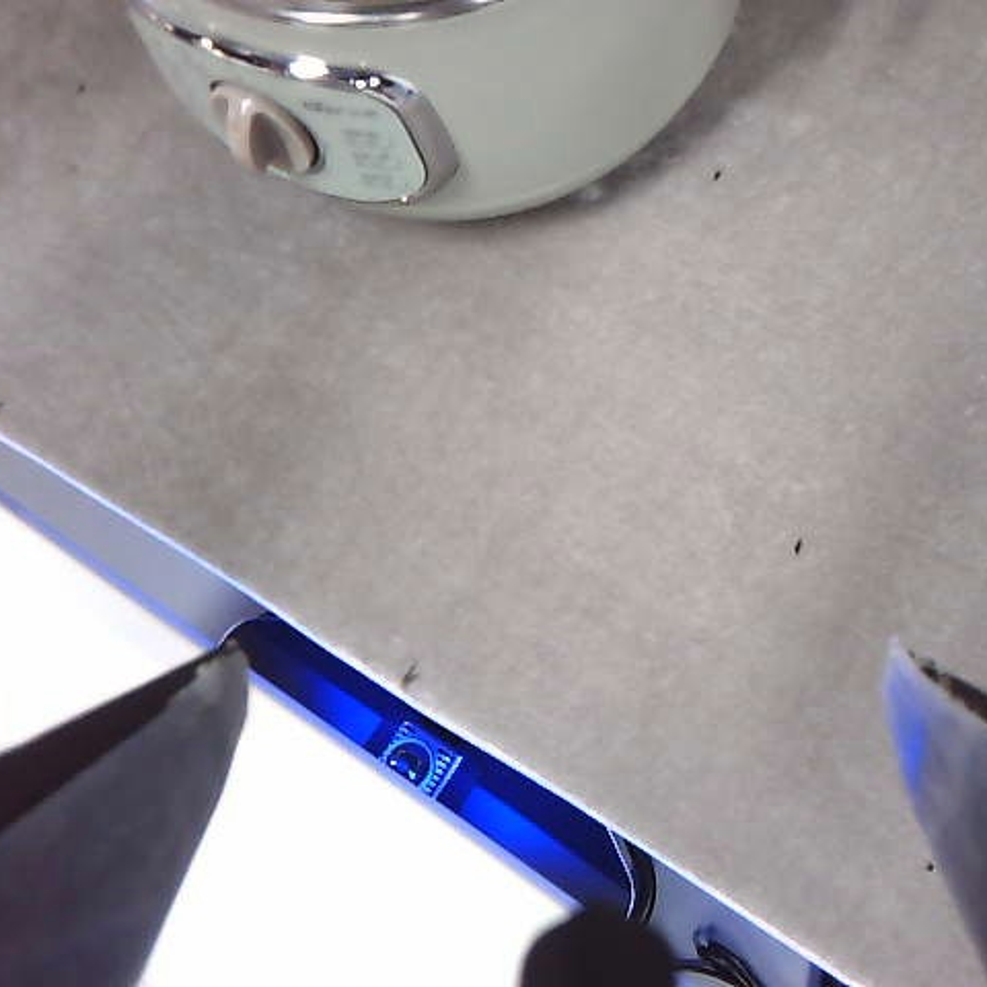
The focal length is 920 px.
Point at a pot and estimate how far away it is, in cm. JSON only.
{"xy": [529, 101], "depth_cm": 32.0}
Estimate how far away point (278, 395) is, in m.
0.398
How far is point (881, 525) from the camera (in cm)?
36.5
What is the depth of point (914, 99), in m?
0.403
